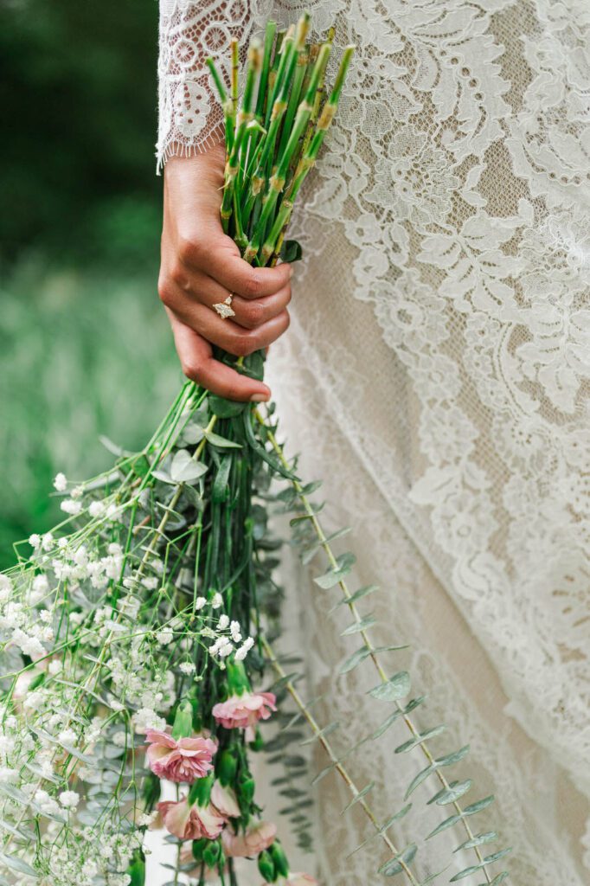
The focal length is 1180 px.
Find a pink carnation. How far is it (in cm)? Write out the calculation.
Position in the image: (180, 755)
Endpoints: (147, 751), (212, 763)
Apparent size = sqrt((212 - 147)^2 + (763 - 751)^2) = 66 px
Actual size: about 4.2 cm
Distance = focal length * actual size / apparent size = 1180 * 4.2 / 66 = 75.1 cm
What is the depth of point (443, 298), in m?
0.857
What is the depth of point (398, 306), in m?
0.873
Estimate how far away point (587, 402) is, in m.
0.831
